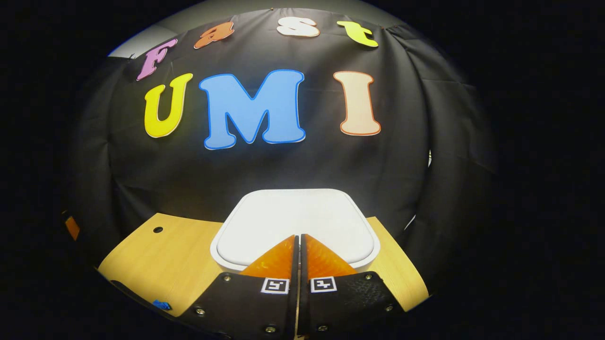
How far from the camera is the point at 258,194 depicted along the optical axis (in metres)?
0.293

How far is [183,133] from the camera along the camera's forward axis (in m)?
0.413

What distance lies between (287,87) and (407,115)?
0.497m

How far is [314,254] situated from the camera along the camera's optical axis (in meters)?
0.107

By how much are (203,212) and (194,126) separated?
1.301 ft

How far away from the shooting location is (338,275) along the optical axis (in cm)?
7.4

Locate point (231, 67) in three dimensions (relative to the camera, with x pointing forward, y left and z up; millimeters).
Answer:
(365, 241, 431)

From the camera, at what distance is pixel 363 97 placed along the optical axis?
0.446 meters

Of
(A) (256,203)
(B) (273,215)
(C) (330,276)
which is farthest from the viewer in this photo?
(A) (256,203)

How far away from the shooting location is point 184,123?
40.1cm

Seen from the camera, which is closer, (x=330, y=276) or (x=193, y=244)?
(x=330, y=276)

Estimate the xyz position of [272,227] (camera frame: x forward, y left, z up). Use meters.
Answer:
(0.192, 0.035, -0.084)

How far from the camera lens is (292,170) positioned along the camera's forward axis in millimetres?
513

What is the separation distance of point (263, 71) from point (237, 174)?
1.399 ft

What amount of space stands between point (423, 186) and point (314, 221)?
657mm

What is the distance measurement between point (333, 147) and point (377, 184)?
0.269m

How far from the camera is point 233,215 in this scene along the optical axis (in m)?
0.212

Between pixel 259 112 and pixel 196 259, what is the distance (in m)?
0.585

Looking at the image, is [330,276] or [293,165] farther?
[293,165]

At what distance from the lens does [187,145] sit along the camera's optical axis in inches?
16.91

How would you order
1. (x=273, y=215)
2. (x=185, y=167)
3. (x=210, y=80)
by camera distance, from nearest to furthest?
1. (x=273, y=215)
2. (x=210, y=80)
3. (x=185, y=167)

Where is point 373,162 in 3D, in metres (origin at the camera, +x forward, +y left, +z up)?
(0.534, -0.292, 0.051)
